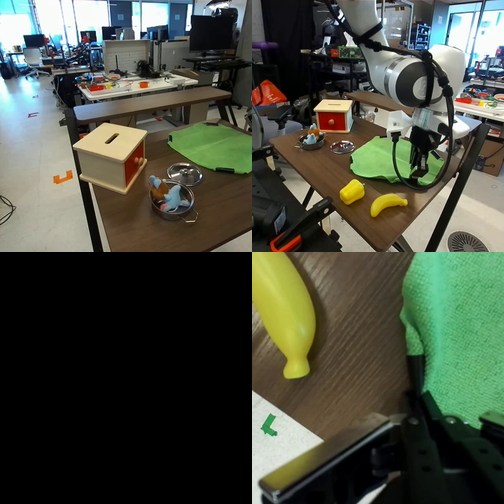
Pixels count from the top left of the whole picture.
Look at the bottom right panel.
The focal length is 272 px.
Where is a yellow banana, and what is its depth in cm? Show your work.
Location: (284, 310)
Endpoints: (256, 309), (302, 279)
Size in the image = sqrt((302 - 256)^2 + (309 - 279)^2) = 55 px
Actual size: about 3.1 cm
Depth = focal length * actual size / size in the image = 272 * 3.1 / 55 = 15.3 cm
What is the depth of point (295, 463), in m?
0.098
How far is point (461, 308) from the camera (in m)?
0.167
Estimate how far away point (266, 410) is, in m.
0.929
